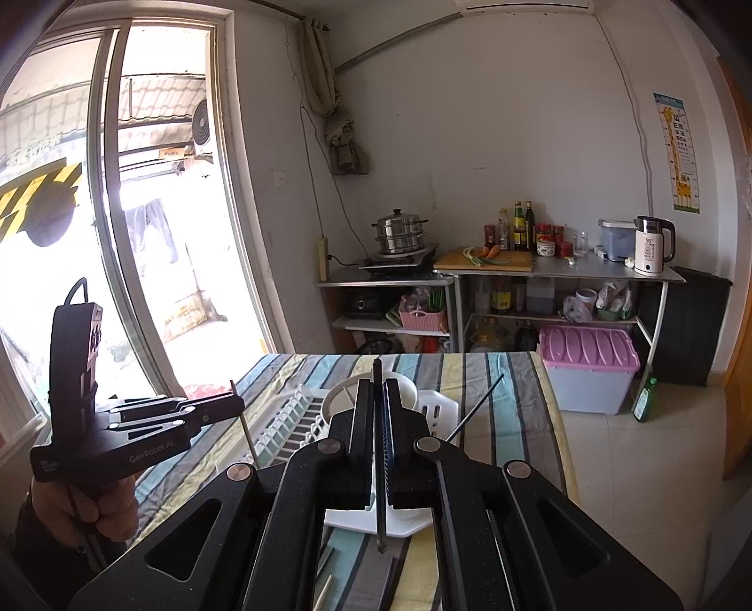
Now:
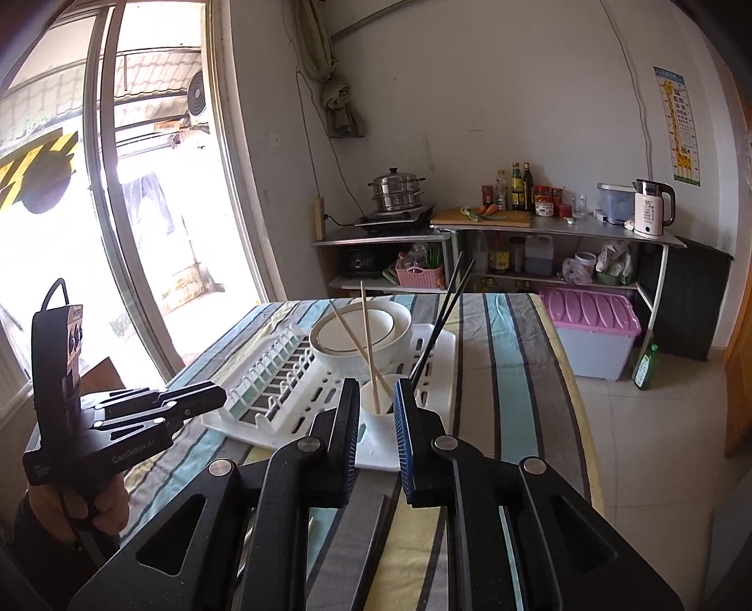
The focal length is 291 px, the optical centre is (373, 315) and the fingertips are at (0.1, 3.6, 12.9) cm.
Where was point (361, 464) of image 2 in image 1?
[372, 531]
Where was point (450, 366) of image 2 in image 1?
[452, 435]
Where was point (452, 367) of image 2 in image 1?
[455, 436]
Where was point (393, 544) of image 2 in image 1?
[401, 597]
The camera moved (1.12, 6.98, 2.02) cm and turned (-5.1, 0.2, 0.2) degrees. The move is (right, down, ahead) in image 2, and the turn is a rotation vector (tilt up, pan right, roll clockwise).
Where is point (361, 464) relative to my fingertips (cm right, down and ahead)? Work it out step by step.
In image 1: (372, 531)
Lens distortion: too large to triangulate
Depth by eye ≈ 25.5 cm
Right of the camera ≈ -1.1 cm
Down from the camera ≈ 14.4 cm
Offset = (right, down, depth) − fingertips = (-1.1, 14.4, 25.5) − (0.1, 3.6, 12.9) = (-1.2, 10.8, 12.6) cm
Is that point where the fingertips would close? no
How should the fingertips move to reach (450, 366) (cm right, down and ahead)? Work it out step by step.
In image 1: (452, 435)
Lens distortion: too large to triangulate
Depth by eye ≈ 36.6 cm
Right of the camera ≈ 10.0 cm
Down from the camera ≈ 6.6 cm
Offset = (right, down, depth) − fingertips = (10.0, 6.6, 36.6) − (0.1, 3.6, 12.9) = (9.9, 3.0, 23.7) cm
Is that point where the fingertips would close? no
